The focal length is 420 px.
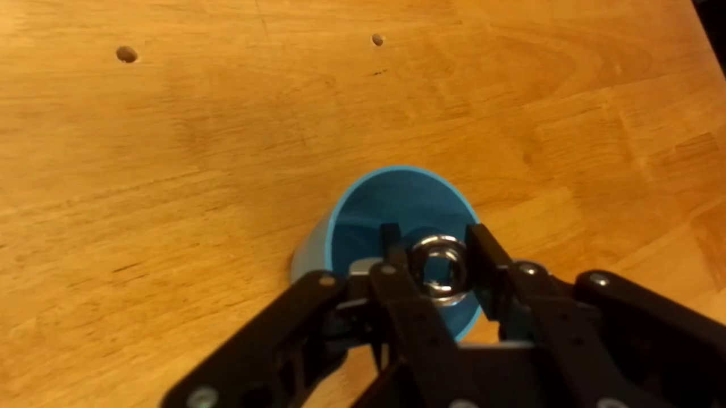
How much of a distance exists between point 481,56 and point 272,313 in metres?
0.293

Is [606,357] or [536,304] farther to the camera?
[536,304]

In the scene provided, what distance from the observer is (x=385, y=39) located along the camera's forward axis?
0.291 m

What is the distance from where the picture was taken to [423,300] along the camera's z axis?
104 millimetres

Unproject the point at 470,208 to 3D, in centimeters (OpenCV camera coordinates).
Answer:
(4.6, 0.1, 18.0)

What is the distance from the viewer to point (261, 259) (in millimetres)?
218

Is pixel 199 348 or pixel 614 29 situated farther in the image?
pixel 614 29

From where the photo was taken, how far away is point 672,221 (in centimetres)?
39.1

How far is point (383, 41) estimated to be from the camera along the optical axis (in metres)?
0.290

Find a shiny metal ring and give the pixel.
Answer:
(455, 266)

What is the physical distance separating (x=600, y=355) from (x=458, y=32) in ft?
0.964

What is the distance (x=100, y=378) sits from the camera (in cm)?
17.7

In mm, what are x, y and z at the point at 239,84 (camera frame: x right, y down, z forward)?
(-71, -69, 236)

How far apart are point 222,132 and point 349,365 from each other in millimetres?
144

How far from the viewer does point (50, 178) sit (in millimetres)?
187

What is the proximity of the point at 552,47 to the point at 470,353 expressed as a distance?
362mm

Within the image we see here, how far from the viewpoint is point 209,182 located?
0.710 ft

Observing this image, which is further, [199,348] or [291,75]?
[291,75]
